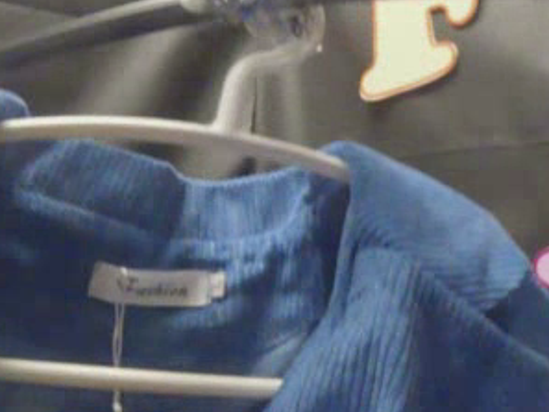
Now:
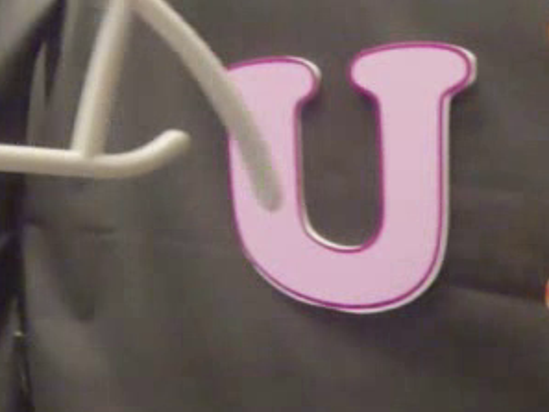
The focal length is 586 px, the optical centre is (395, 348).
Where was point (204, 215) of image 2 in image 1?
hidden
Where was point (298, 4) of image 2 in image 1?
[484, 196]
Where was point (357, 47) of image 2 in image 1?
[541, 243]
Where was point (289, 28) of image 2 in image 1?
hidden
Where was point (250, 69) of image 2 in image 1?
hidden
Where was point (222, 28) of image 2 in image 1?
hidden
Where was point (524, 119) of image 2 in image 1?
out of view
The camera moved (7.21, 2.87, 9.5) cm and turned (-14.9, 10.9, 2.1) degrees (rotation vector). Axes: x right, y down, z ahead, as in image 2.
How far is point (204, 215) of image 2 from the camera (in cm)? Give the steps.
Match in image 1: hidden, so can't triangulate
Depth ≈ 60.1 cm
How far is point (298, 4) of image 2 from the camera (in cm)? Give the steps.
Match in image 1: (484, 196)
Lens distortion: too large to triangulate
Depth ≈ 49.8 cm
